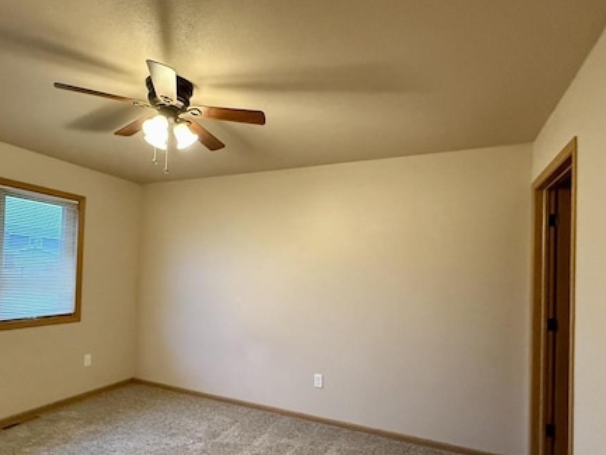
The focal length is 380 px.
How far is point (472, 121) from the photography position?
8.83 ft

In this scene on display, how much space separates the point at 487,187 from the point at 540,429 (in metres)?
1.81

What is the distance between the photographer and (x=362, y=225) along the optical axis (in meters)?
3.50

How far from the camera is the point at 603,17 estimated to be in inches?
65.7

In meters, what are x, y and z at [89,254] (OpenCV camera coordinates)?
(-2.29, 0.30, 3.84)

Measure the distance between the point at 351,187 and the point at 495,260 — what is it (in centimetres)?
134

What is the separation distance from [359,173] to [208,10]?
2.21 meters

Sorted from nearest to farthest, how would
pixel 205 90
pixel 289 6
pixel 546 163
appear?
pixel 289 6 < pixel 205 90 < pixel 546 163

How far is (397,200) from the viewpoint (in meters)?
3.41

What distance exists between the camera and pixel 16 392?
306cm

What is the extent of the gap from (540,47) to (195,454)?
3.22 m

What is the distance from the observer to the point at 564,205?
278cm

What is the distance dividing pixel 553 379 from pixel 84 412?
13.0 ft

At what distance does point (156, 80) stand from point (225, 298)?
8.70ft

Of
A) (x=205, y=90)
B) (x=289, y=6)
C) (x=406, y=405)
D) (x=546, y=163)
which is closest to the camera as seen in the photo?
(x=289, y=6)

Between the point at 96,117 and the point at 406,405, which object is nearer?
the point at 96,117

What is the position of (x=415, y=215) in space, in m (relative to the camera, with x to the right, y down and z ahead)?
(0.94, -0.08, 3.33)

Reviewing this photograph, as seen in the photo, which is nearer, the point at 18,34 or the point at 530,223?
the point at 18,34

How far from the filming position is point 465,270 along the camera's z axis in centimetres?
313

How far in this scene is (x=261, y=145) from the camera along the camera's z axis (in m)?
3.16

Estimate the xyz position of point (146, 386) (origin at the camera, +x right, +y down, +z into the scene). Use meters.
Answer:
(-1.86, 1.89, 4.14)

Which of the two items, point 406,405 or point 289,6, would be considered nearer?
point 289,6

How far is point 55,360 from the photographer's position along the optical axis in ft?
11.2
